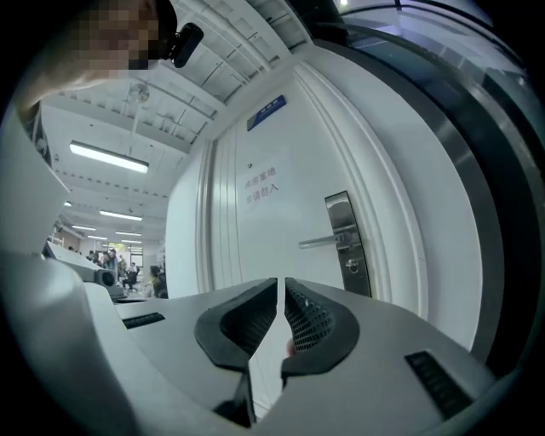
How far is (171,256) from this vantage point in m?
1.16

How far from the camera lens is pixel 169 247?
1.25 meters

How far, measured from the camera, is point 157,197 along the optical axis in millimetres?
2361

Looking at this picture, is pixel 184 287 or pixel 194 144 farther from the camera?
pixel 194 144

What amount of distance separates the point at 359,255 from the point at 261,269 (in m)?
0.35

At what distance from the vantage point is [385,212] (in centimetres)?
25.2

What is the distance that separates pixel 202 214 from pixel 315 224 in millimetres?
741

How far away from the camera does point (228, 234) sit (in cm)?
64.2

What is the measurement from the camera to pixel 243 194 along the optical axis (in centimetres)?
63.2

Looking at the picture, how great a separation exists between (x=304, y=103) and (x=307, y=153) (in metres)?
0.34

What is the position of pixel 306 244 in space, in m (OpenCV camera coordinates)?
(0.085, 0.078, 0.332)

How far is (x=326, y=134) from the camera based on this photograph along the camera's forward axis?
1.390 feet

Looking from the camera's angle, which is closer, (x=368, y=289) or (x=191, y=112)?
(x=368, y=289)

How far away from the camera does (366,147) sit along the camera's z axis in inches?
11.59

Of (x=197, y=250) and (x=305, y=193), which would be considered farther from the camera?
(x=197, y=250)

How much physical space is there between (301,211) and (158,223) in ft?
13.93

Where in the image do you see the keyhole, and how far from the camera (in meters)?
(351,266), 0.303 meters

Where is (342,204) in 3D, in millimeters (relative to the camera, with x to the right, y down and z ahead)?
(200, -31, 350)
